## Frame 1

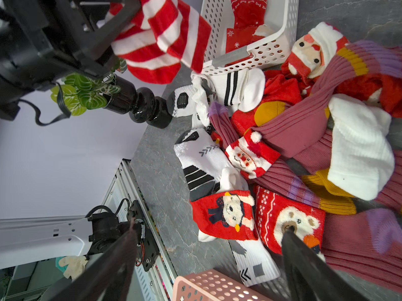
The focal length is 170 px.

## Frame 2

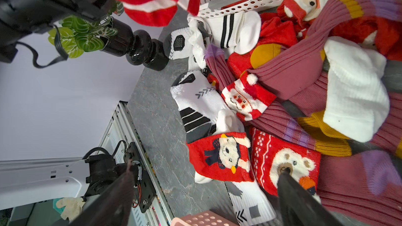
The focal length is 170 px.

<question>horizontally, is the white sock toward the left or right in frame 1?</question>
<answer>Right.</answer>
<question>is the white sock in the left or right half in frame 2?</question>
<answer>Right.</answer>
